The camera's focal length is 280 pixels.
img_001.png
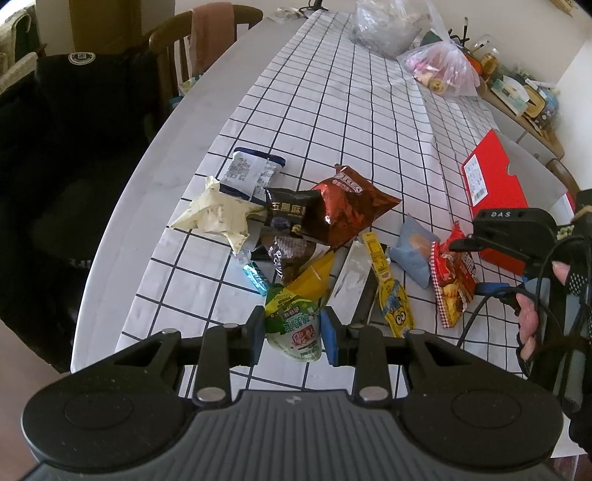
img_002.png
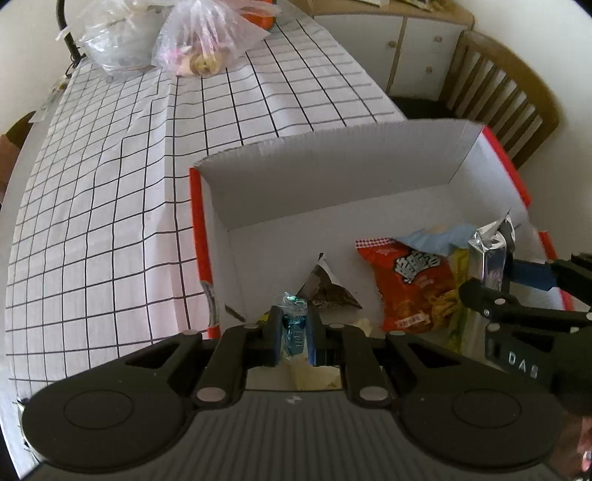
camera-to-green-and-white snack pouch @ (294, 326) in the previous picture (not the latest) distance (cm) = 12.9
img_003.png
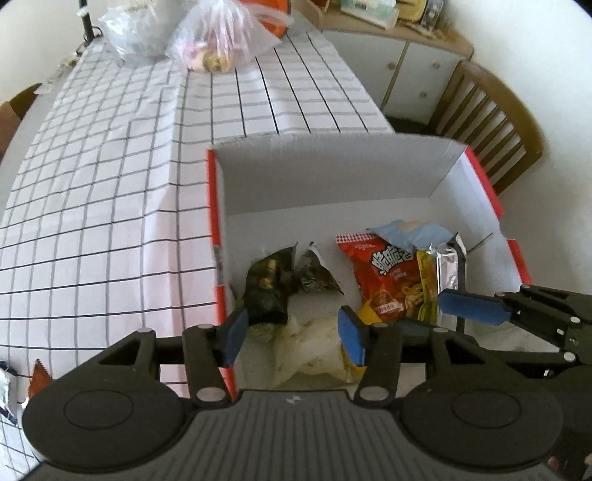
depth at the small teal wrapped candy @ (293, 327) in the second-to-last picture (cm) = 12.4
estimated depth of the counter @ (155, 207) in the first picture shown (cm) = 26.8
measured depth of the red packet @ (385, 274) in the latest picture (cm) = 25.3
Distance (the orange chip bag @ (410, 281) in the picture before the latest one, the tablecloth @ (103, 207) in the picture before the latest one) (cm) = 37.2
